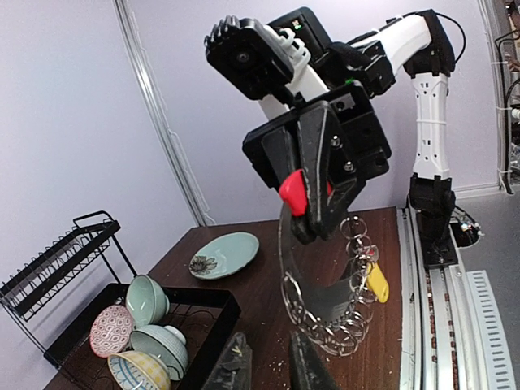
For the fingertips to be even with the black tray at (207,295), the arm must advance 31.9 cm.
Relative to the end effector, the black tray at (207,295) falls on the left.
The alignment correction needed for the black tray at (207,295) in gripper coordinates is 12.4 cm to the left and 29.0 cm down.
